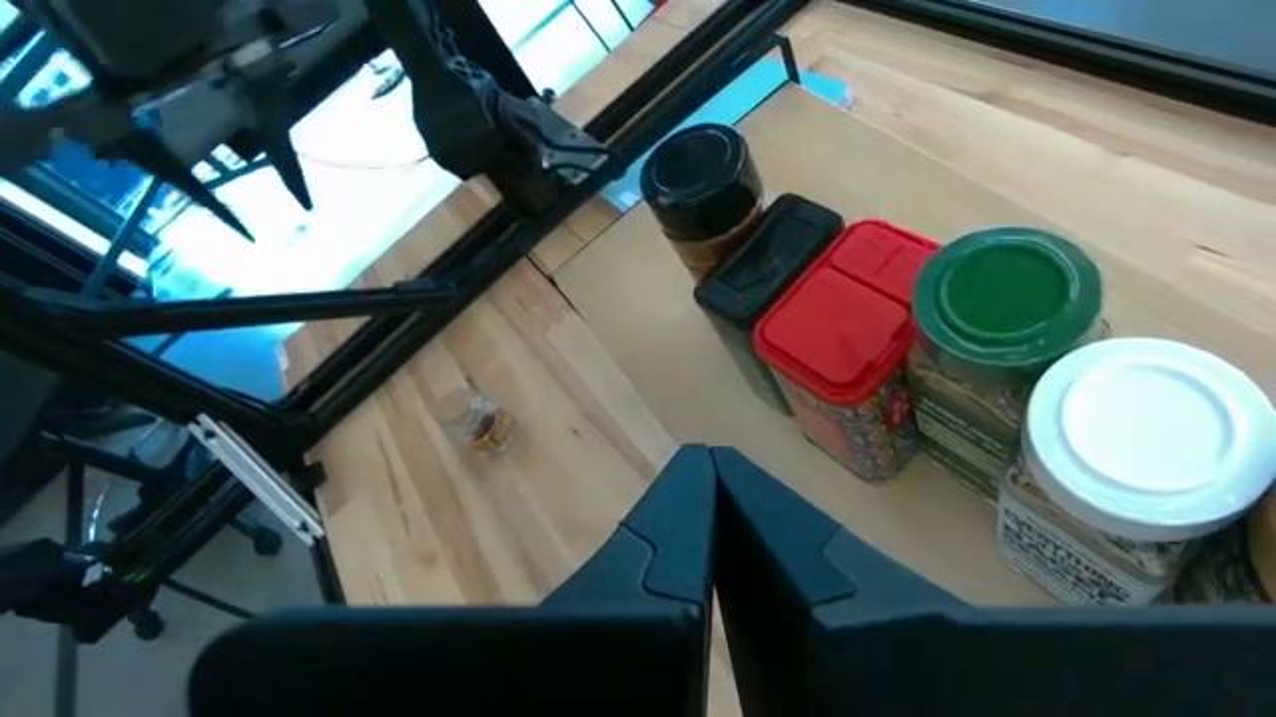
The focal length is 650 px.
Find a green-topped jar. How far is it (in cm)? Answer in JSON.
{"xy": [1001, 299], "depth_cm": 17.1}
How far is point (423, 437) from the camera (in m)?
0.601
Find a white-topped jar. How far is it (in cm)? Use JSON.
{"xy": [1137, 427], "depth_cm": 14.3}
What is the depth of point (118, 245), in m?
2.535
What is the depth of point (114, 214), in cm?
265.2
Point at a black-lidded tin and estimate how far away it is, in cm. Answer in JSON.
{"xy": [772, 255], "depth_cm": 24.3}
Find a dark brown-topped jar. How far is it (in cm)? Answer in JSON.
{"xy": [702, 190], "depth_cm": 23.9}
